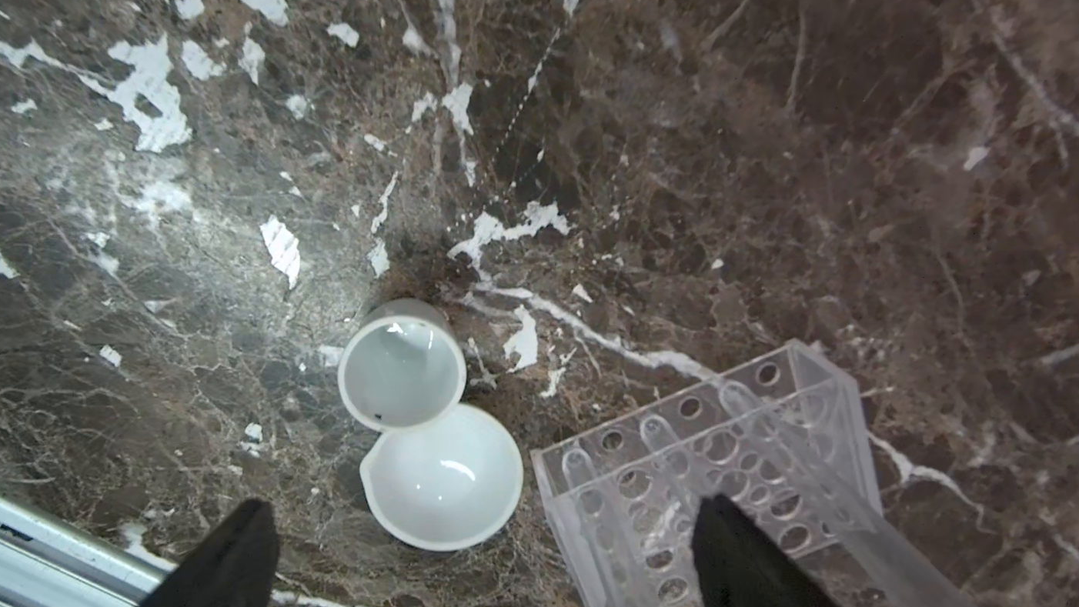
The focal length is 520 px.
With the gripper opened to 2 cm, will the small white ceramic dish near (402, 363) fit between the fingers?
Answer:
no
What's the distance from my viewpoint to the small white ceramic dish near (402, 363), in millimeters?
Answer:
around 200 mm
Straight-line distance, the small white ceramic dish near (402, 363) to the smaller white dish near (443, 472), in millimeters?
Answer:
around 55 mm
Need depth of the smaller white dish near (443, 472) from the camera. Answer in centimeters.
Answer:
around 22.1 cm
